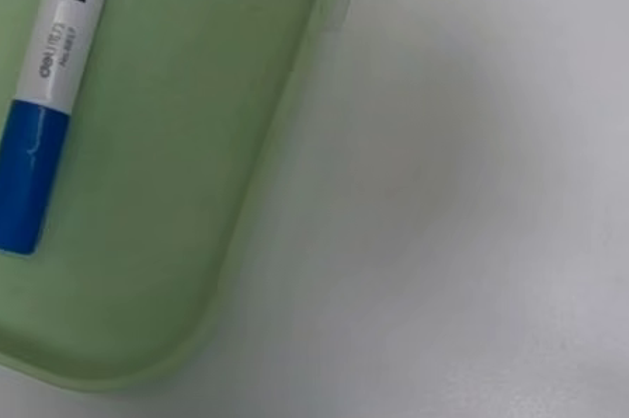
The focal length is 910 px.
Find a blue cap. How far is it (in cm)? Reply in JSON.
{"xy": [9, 226], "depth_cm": 23.4}
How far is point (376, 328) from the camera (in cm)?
23.4
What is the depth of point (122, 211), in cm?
24.3
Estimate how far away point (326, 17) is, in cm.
24.0
